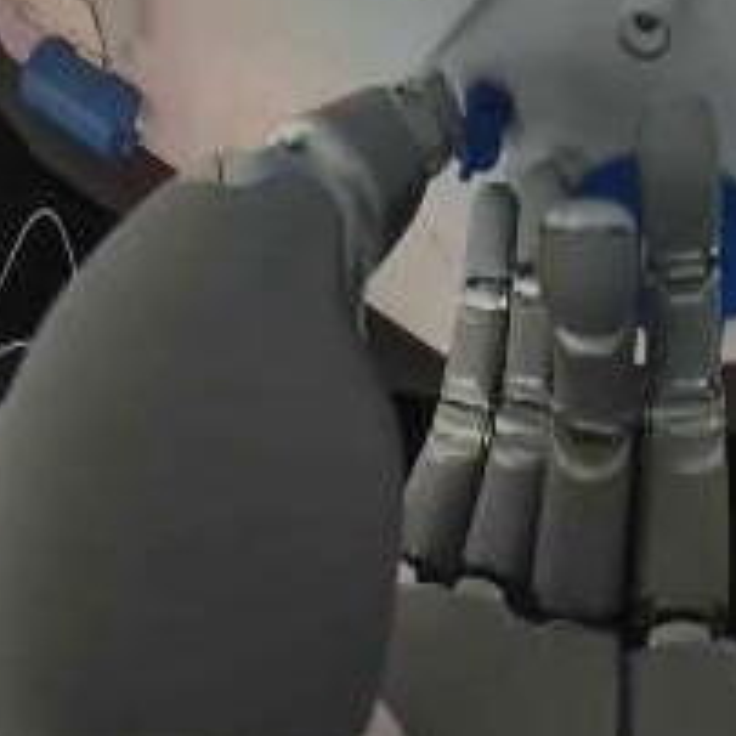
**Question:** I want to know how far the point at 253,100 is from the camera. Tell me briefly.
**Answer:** Measured from the camera, the point at 253,100 is 18.5cm away.

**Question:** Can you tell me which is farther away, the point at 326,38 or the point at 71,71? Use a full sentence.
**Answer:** As for the point at 326,38 and the point at 71,71, the farther away is the point at 71,71.

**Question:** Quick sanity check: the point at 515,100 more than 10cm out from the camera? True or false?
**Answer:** True.

